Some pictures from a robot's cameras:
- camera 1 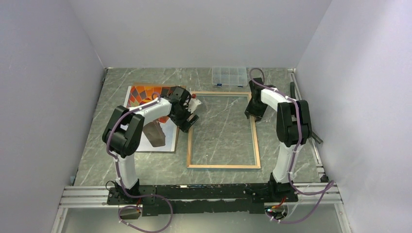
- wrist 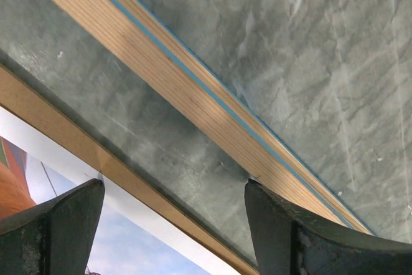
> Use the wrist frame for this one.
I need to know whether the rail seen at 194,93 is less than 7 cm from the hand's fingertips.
Yes
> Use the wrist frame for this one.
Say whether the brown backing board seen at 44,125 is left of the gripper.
Yes
